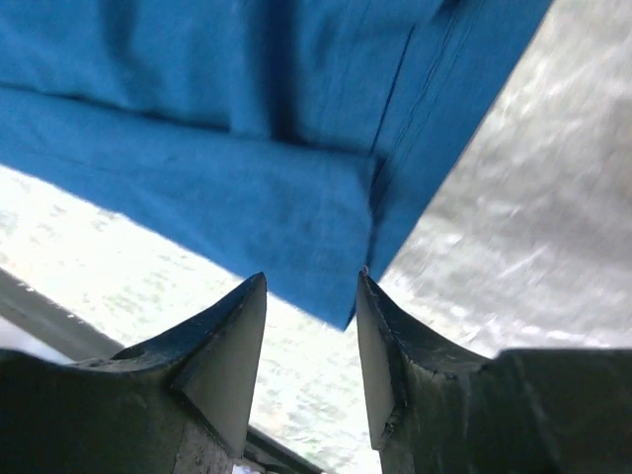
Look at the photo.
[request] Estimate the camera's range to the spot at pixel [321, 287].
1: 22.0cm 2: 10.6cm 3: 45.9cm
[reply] 1
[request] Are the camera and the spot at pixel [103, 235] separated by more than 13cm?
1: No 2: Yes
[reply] 2
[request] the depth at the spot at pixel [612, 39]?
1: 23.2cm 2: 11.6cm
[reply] 2
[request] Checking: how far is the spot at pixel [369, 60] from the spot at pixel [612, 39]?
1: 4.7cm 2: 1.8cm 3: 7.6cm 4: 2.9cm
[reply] 3
